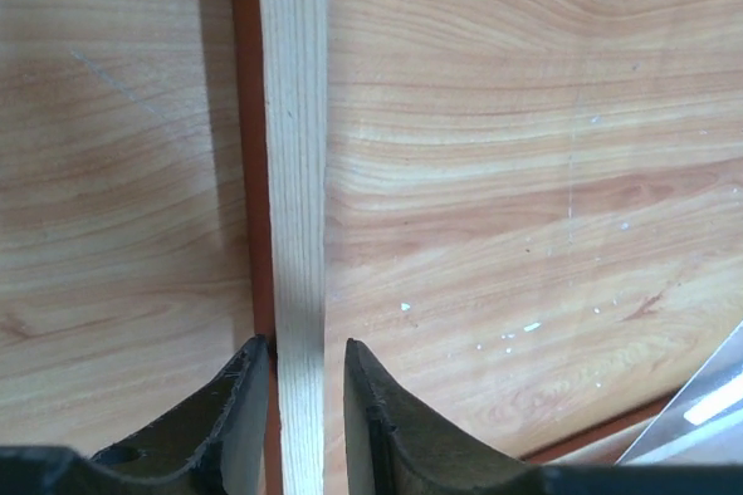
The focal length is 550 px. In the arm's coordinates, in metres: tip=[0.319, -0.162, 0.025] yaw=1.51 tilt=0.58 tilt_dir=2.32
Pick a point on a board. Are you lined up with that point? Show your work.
Board: pixel (582, 126)
Spot straight below the gripper: (301, 347)
Gap right in the image ≈ 0.109 m
Gap up in the image ≈ 0.051 m
Image right, in the arm's axes = (cos(yaw), sin(yaw)) = (cos(1.51), sin(1.51)) = (0.061, 0.998)
Image up, in the arm's axes = (-sin(yaw), cos(yaw)) = (-0.998, 0.061)
Move = gap right * image right + gap up * image up = 0.109 * (0.061, 0.998) + 0.051 * (-0.998, 0.061) = (-0.044, 0.112) m
Target = tip + move = (0.319, -0.162) + (-0.044, 0.112) = (0.275, -0.050) m
Length of the move = sqrt((-0.044)^2 + 0.112^2) = 0.120 m
Lined up (within 0.02 m)? 0.120 >= 0.02, so no
